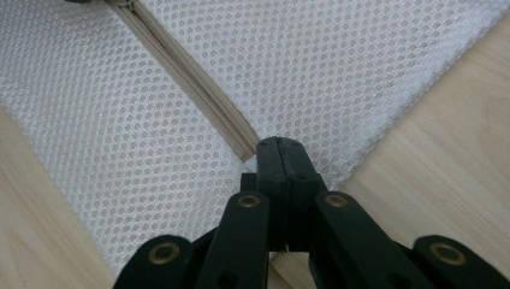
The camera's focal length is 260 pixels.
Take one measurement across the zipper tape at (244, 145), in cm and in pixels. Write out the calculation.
Actual size: about 1.3 cm
Edge pixels: (175, 80), (195, 63)
Apparent size = sqrt((195 - 175)^2 + (80 - 63)^2) = 26 px
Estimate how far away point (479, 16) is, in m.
0.116
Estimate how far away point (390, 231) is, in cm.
10.5
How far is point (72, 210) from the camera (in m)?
0.123
